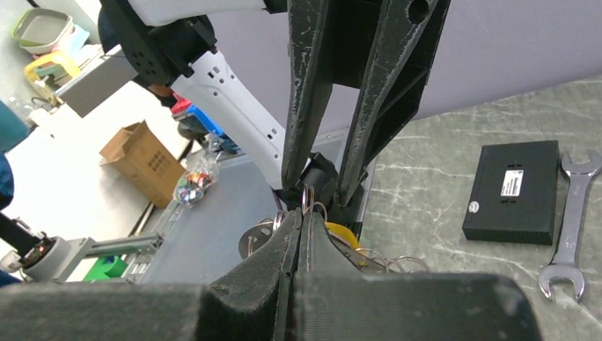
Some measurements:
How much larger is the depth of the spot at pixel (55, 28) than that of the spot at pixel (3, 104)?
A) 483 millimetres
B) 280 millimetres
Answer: A
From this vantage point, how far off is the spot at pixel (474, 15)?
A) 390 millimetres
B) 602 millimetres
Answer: B
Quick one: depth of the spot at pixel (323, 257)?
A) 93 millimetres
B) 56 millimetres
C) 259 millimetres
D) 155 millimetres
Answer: A
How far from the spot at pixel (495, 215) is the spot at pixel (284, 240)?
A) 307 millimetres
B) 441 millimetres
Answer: B
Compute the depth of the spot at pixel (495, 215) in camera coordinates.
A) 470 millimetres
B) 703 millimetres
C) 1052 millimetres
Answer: A
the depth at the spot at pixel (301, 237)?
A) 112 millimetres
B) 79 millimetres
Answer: A
